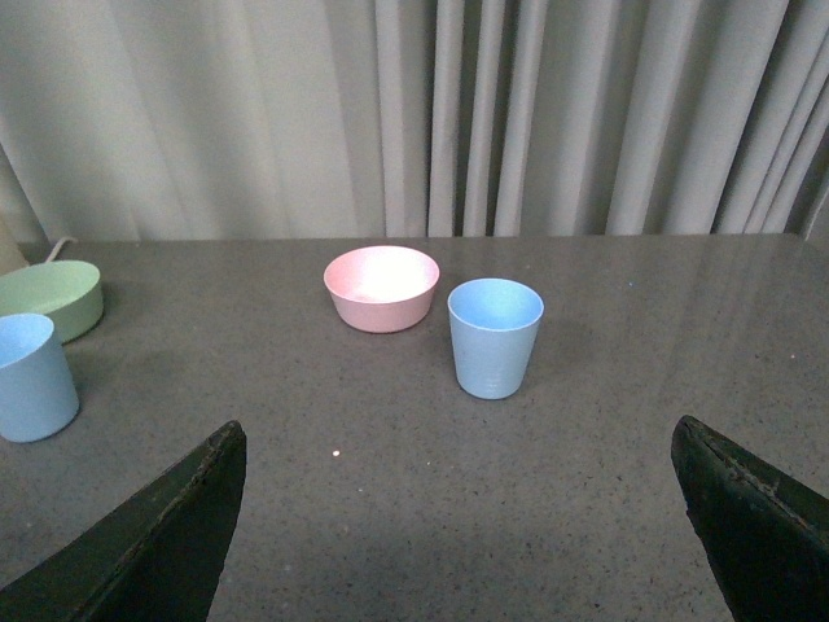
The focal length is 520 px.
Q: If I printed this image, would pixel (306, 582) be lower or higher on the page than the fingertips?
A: Lower.
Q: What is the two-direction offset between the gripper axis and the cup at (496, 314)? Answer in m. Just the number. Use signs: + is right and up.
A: +0.063, -0.157
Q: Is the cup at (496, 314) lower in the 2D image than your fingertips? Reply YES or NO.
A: NO.
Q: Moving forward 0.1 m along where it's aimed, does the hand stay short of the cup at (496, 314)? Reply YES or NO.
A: YES.
